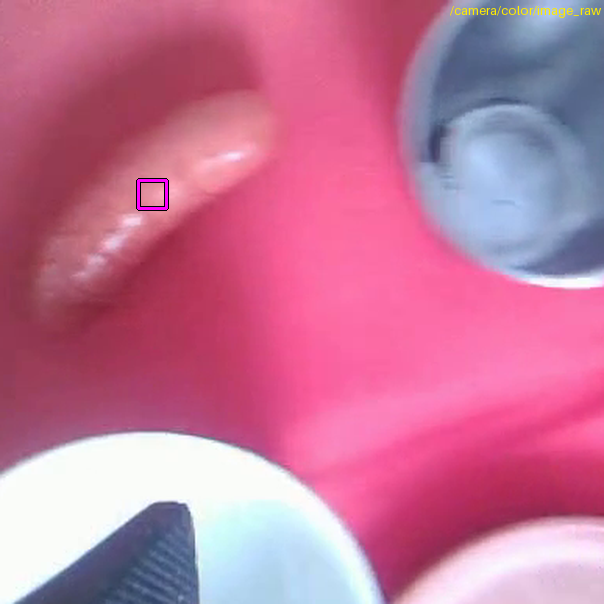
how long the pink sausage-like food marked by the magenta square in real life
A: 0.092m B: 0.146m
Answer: A
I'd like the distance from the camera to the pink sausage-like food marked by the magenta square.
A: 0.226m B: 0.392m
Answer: A
